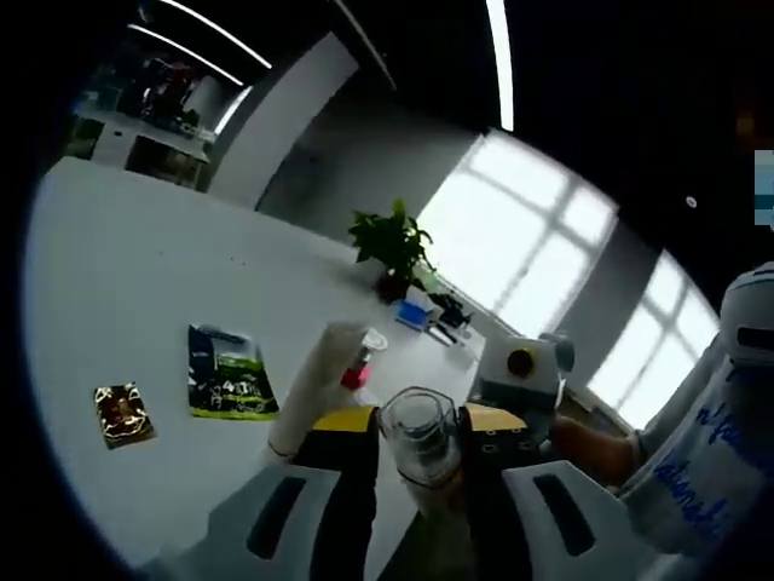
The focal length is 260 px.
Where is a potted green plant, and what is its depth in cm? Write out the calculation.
Pixel: (388, 241)
Edge pixels: (370, 213), (412, 278)
Apparent span = √((412 − 370)² + (278 − 213)²) = 77 px
Real span ≈ 34.1 cm
Distance from the camera = focal length × real span / apparent span = 260 × 34.1 / 77 = 115.1 cm
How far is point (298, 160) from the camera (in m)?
2.87
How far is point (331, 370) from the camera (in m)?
0.17
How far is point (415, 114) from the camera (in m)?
2.52
